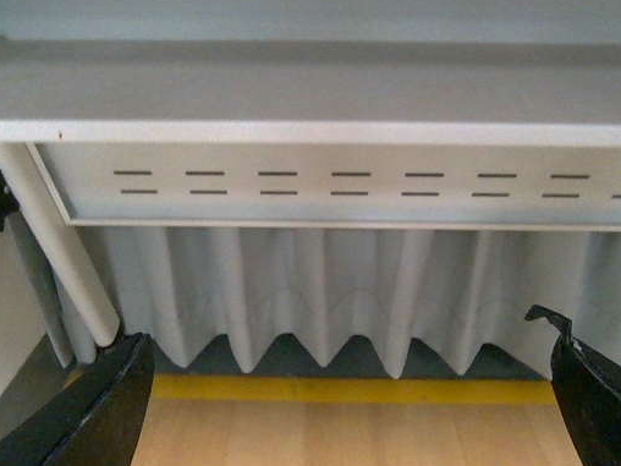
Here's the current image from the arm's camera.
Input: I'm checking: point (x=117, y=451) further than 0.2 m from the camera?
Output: No
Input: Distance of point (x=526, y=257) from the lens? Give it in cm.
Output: About 75.0 cm
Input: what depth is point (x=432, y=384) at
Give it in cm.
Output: About 78.7 cm
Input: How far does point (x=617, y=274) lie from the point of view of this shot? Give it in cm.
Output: About 73.5 cm
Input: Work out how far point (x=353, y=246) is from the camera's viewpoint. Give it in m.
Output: About 0.740 m
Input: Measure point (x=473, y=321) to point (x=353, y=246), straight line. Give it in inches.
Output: About 8.6 in
